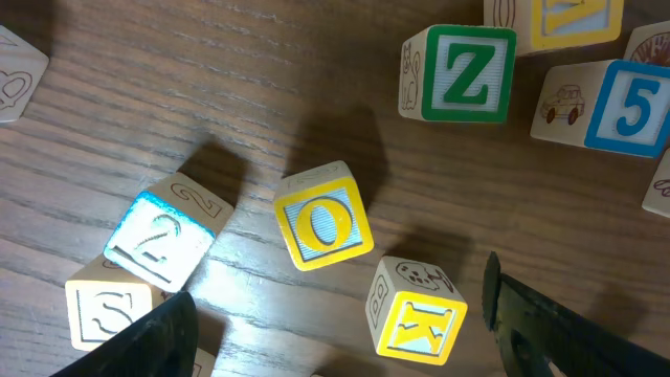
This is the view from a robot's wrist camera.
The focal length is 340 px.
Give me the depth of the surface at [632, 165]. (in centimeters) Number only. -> 15.7
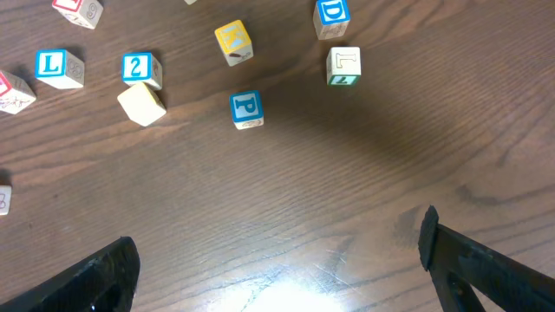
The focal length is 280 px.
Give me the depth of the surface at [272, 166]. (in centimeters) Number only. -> 30.4
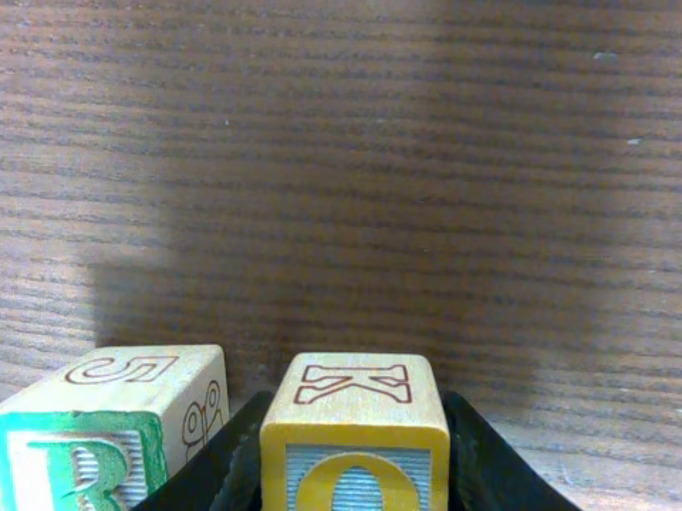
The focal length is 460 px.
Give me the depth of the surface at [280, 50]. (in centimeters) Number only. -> 9.2
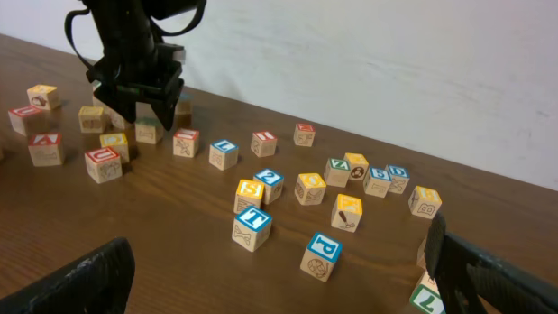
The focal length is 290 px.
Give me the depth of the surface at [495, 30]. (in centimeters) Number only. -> 47.5
